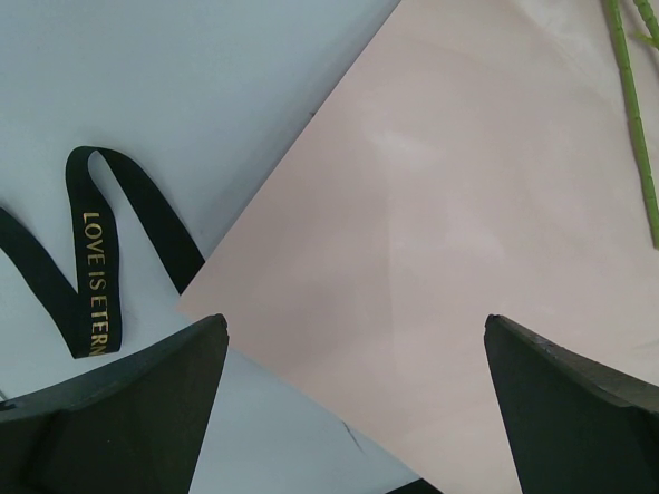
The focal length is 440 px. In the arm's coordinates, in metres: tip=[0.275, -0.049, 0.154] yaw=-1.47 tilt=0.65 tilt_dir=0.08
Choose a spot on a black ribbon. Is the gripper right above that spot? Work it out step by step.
Black ribbon: at (85, 315)
Where the gripper would land: (355, 251)
Gap right in the picture: about -0.173 m
Gap up in the picture: about -0.039 m
Picture right, in the arm's axes = (cos(yaw), sin(yaw)) = (cos(-1.47), sin(-1.47)) = (0.101, -0.995)
Picture up, in the arm's axes = (-sin(yaw), cos(yaw)) = (0.995, 0.101)
Move = gap right * picture right + gap up * picture up = -0.173 * (0.101, -0.995) + (-0.039) * (0.995, 0.101) = (-0.056, 0.168) m
Goal = tip + move = (0.275, -0.049) + (-0.056, 0.168) = (0.219, 0.119) m
Length of the move = sqrt((-0.056)^2 + 0.168^2) = 0.177 m
Lined up (within 0.02 m)? 0.177 >= 0.02, so no
